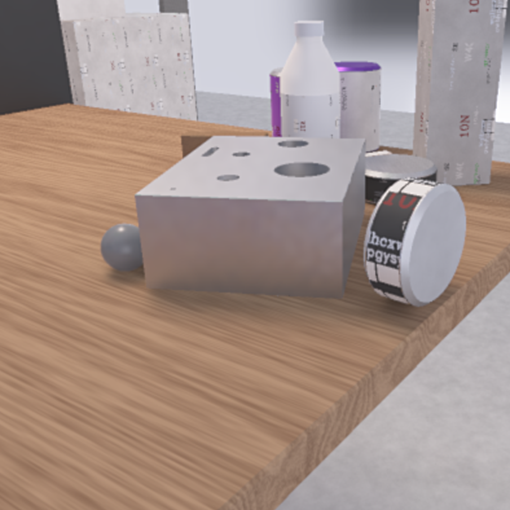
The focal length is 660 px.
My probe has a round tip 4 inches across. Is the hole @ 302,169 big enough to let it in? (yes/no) No.
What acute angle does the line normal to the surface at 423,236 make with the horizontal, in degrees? Approx. 0 deg.
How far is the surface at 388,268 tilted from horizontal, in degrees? Approx. 84 deg.
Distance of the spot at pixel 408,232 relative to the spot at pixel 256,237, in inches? Approx. 4 inches.
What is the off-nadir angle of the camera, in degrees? Approx. 68 deg.
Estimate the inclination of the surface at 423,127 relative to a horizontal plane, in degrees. Approx. 89 deg.
